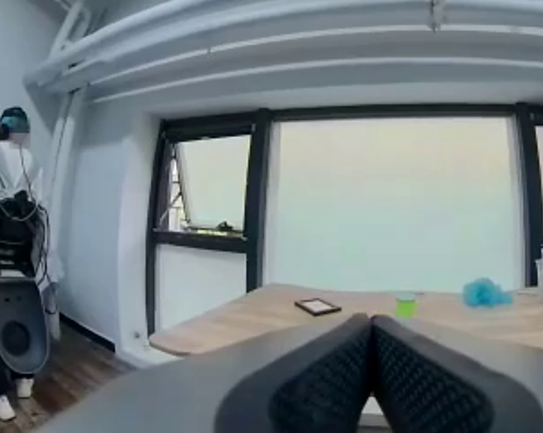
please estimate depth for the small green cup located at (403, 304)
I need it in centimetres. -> around 77.0 cm
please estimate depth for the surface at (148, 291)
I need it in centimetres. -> around 206.7 cm
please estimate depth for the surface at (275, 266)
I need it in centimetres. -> around 171.4 cm
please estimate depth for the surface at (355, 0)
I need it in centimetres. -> around 89.0 cm
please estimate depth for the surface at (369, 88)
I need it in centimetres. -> around 122.7 cm
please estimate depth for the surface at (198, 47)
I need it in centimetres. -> around 136.6 cm
